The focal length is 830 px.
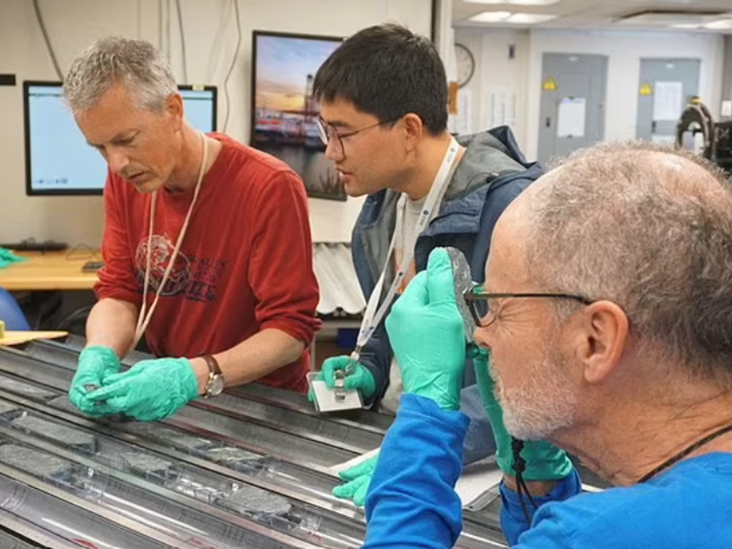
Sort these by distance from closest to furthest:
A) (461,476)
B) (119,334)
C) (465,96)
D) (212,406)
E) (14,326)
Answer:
(461,476) → (212,406) → (119,334) → (14,326) → (465,96)

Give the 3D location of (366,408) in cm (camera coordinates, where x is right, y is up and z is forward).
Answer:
(0, -25, 156)

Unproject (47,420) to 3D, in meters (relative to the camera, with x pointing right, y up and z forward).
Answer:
(-0.58, -0.26, 1.49)

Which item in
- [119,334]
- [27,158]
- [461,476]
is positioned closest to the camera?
[461,476]

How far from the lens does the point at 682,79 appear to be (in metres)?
8.82

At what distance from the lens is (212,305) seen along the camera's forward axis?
1839 mm

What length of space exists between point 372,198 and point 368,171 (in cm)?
26

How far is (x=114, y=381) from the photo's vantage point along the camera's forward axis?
1.50m

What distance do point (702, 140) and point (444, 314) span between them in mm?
4311

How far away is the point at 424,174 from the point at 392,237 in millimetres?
227

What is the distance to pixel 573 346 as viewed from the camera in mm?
830

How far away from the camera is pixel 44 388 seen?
1.66 metres

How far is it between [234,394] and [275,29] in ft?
8.02

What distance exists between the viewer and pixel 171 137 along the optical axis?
1.73 m

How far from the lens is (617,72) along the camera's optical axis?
8616 mm

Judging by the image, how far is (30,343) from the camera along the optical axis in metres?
1.96

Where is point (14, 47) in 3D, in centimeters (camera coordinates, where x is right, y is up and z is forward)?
(-150, 97, 350)

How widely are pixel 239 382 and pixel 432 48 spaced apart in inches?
30.1

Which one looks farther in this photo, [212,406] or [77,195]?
[77,195]

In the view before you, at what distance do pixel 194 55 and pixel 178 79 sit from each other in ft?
0.43

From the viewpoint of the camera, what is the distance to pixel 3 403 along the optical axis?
1.54 metres

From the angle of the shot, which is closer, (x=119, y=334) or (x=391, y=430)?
(x=391, y=430)

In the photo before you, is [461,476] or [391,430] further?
[461,476]
